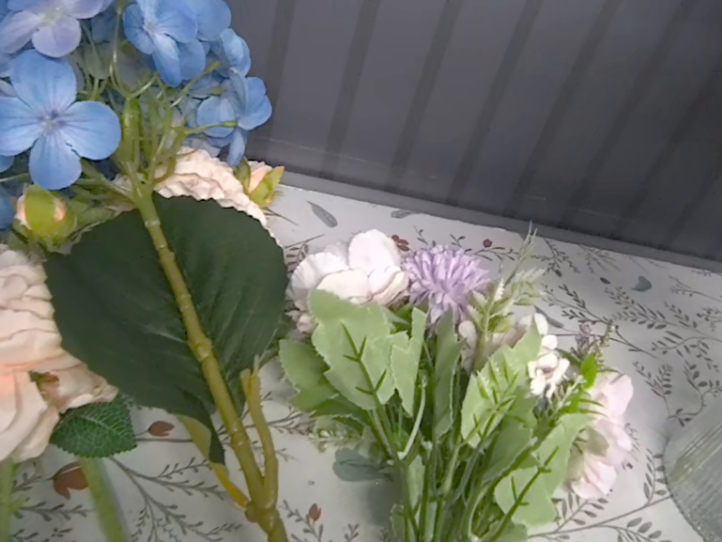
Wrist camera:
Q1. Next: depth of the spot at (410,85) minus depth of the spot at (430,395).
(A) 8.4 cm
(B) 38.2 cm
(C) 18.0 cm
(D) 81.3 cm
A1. C

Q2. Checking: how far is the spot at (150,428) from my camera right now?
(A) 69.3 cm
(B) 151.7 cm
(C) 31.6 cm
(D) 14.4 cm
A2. C

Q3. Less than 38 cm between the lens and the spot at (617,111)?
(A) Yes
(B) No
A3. B

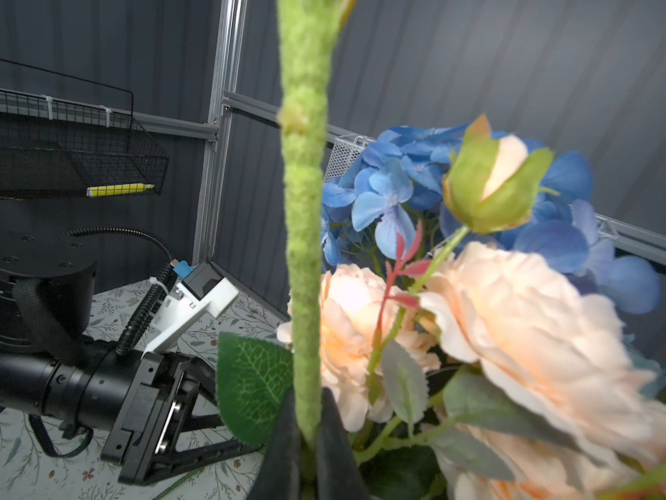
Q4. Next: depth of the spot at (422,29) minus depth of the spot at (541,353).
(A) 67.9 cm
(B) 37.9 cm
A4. B

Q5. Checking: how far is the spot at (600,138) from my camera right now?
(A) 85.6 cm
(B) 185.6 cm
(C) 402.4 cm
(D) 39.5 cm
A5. D

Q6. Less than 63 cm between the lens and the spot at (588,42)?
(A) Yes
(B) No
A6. A

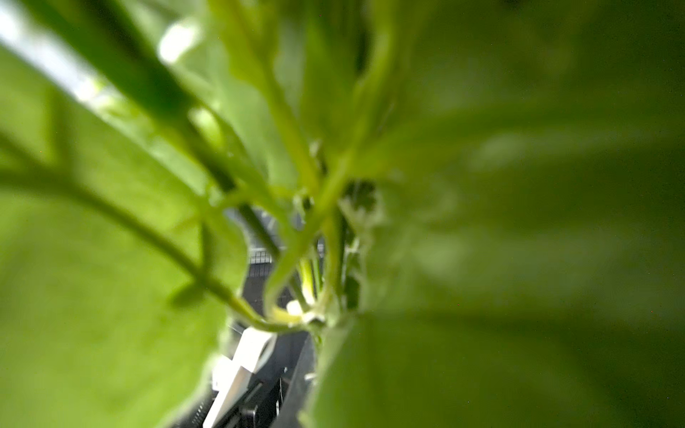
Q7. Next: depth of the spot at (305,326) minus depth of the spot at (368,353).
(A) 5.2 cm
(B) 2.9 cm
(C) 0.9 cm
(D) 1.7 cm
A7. B

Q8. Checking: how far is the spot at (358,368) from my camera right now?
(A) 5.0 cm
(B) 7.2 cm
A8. B

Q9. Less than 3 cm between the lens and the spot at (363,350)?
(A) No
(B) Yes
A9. A

